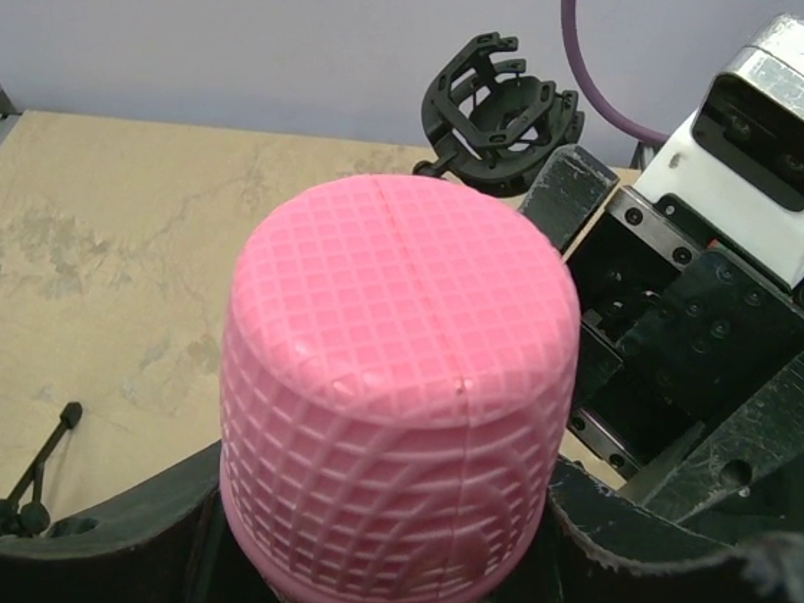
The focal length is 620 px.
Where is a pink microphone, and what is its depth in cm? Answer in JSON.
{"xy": [404, 318], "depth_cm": 6.0}
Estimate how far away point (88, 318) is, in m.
0.556
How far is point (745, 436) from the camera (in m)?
0.176
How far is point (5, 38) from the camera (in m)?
0.660
